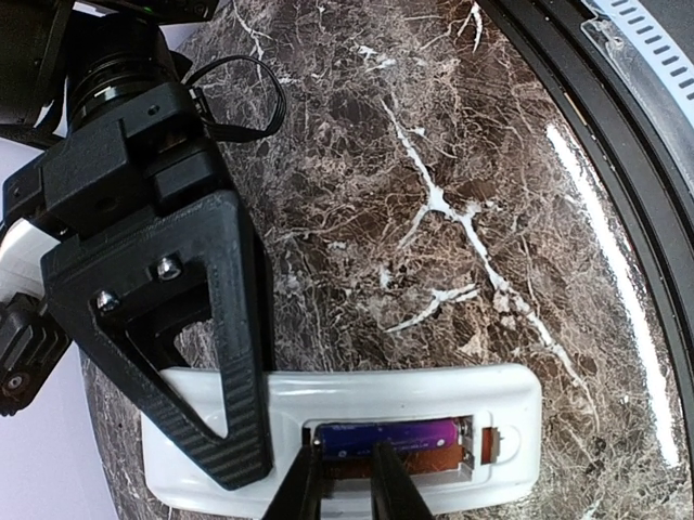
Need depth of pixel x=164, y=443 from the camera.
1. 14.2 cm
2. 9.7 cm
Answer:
2
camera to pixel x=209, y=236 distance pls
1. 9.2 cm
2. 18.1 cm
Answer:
1
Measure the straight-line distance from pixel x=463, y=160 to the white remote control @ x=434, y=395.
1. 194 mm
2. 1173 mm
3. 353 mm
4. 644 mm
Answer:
1
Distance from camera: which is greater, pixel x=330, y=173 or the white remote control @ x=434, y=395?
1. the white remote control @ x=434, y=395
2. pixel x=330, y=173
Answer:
2
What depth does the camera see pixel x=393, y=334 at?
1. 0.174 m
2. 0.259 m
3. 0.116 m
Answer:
2
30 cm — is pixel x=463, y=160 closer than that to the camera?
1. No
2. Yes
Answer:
2
